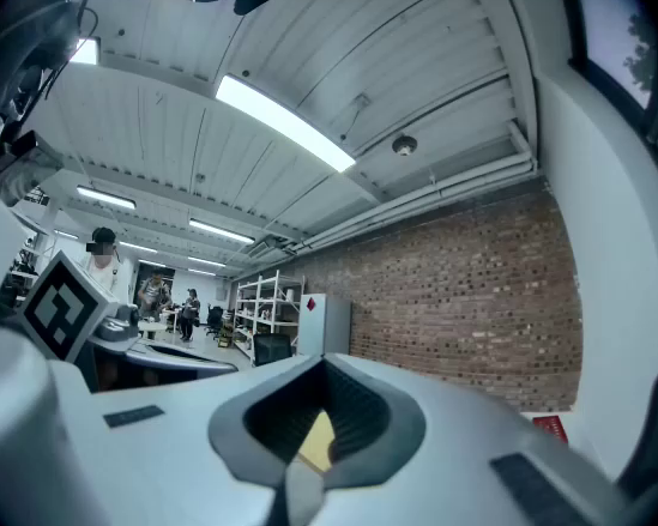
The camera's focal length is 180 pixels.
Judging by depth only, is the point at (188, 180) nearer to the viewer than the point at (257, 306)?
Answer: Yes
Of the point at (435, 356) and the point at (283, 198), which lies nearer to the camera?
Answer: point at (435, 356)
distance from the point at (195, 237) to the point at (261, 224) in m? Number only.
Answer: 2.11
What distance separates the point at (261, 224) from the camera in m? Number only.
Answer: 3.01
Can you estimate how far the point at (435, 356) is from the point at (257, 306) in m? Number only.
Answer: 3.26
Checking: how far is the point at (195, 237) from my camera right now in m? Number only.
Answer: 3.71
